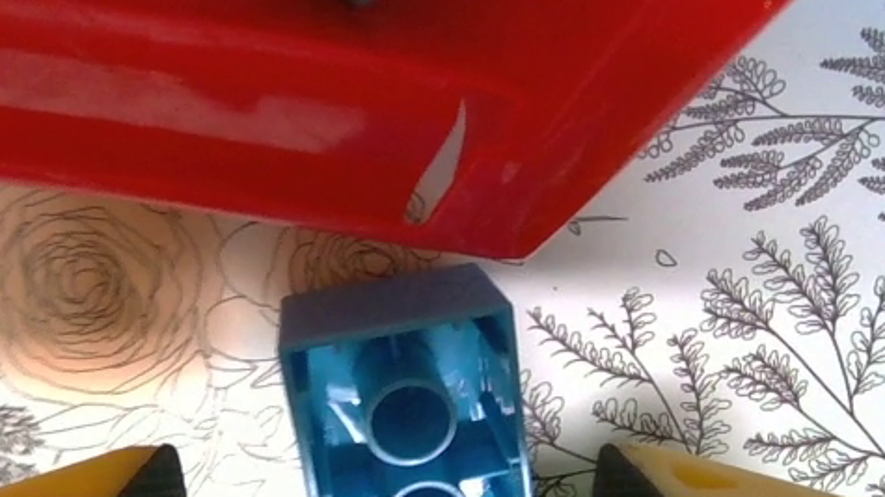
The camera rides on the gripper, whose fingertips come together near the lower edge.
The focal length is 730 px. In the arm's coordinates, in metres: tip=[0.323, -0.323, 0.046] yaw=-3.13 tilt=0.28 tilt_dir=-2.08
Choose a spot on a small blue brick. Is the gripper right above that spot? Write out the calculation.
Small blue brick: at (399, 369)
Where the gripper would land: (383, 458)
Error right in the image ≈ 0.002 m
Error up in the image ≈ 0.012 m
Image right, in the arm's axes = (cos(yaw), sin(yaw)) = (cos(-3.13), sin(-3.13)) = (-1.000, -0.012)
Image up, in the arm's axes = (-sin(yaw), cos(yaw)) = (0.012, -1.000)
Move = error right × image right + error up × image up = 0.002 × (-1.000, -0.012) + 0.012 × (0.012, -1.000) = (-0.002, -0.012) m
Target = tip + move = (0.323, -0.323) + (-0.002, -0.012) = (0.321, -0.335) m
Distance to move = √((-0.002)² + (-0.012)²) = 0.012 m
Lined up (within 0.02 m)? 0.012 < 0.02, so yes
